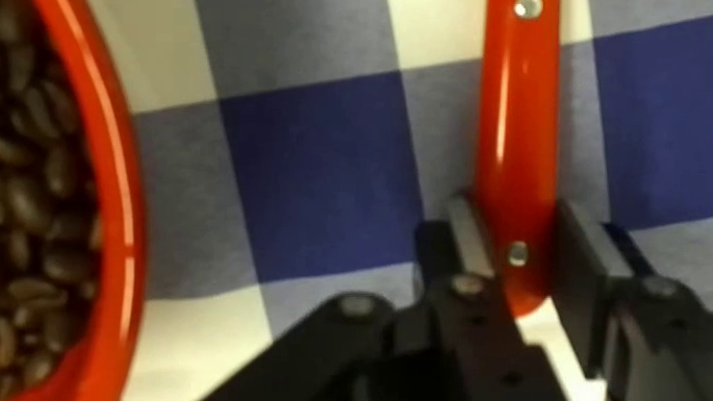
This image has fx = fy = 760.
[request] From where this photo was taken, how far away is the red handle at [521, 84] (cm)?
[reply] Its depth is about 15.1 centimetres.
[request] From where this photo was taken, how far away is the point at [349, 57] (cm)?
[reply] Its depth is about 16.3 centimetres.
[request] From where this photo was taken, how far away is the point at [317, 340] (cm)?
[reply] Its depth is about 11.2 centimetres.
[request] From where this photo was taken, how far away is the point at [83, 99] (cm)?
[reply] Its depth is about 11.4 centimetres.
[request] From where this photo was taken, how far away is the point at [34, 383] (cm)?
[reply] Its depth is about 15.9 centimetres.
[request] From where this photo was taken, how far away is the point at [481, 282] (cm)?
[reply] Its depth is about 12.9 centimetres.
